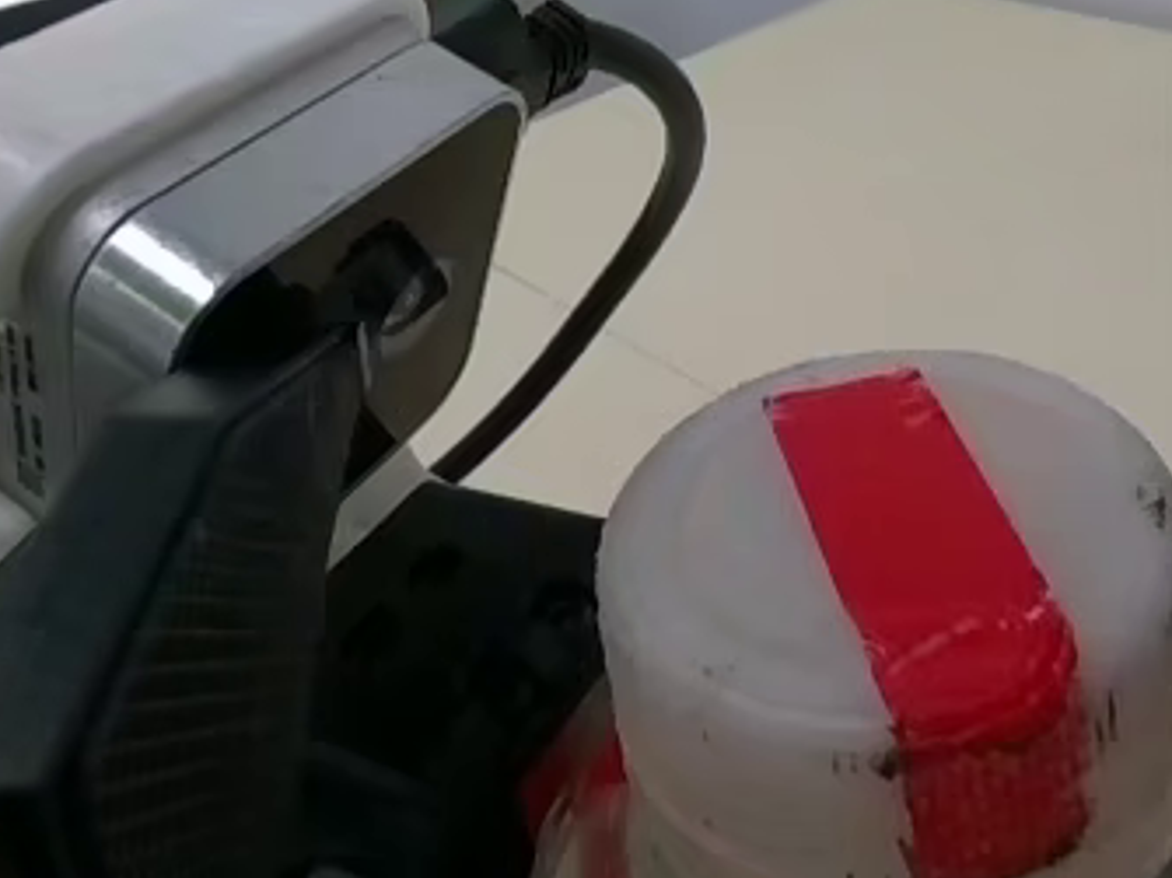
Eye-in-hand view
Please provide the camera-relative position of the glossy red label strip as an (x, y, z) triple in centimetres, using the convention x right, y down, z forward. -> 1.7, 2.0, 7.1
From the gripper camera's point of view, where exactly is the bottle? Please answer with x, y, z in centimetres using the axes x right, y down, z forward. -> 1.4, 2.8, 6.9
